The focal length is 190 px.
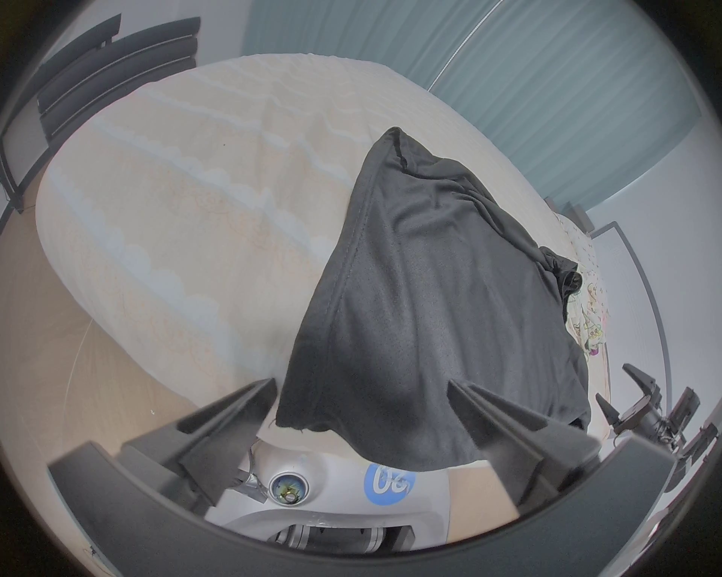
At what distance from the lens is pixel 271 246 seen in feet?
0.354

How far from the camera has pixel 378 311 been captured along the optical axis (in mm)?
110

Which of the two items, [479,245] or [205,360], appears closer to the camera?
[205,360]

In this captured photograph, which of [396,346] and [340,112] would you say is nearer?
[396,346]

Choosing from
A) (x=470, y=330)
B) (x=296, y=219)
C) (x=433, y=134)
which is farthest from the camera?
(x=433, y=134)

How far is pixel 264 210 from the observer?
11.4cm

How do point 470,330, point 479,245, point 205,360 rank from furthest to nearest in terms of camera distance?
point 479,245
point 470,330
point 205,360

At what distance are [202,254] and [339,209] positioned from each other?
96mm

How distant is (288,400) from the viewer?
0.267ft

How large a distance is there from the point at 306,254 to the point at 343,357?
0.064 m

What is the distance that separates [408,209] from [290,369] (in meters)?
0.156

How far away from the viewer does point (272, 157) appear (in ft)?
0.439

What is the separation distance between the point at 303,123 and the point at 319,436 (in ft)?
0.901

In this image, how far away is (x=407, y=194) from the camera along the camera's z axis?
174mm

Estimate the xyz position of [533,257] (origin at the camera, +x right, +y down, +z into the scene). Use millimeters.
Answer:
(319, -57, 284)

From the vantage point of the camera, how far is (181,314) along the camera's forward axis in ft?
0.255

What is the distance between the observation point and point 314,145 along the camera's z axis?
15.8 centimetres

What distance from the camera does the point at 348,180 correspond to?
15.5 cm

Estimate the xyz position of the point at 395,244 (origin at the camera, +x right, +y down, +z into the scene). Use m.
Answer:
(0.026, -0.032, 0.138)

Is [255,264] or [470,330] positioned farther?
[470,330]

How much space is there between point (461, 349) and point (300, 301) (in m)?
0.117

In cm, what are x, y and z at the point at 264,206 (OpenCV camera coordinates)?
(-6.3, -5.4, 11.5)

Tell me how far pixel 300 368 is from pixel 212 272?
0.069 meters
